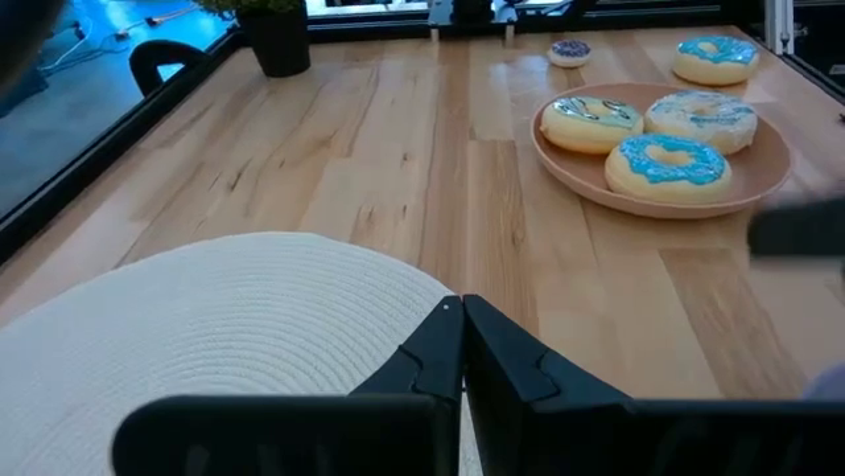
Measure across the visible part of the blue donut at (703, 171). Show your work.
True size ≈ 6.8 cm
Edge pixels: (624, 157), (725, 160)
Apparent size = √((725 − 624)² + (160 − 157)²) = 101 px
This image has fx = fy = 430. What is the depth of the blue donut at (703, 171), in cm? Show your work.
Depth = focal length × true size ÷ apparent size = 430 × 6.8 ÷ 101 = 29.0 cm
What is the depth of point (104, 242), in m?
0.336
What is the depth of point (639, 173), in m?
0.293
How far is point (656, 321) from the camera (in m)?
0.249
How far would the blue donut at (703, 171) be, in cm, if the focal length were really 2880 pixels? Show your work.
Depth = focal length × true size ÷ apparent size = 2880 × 6.8 ÷ 101 = 193.9 cm
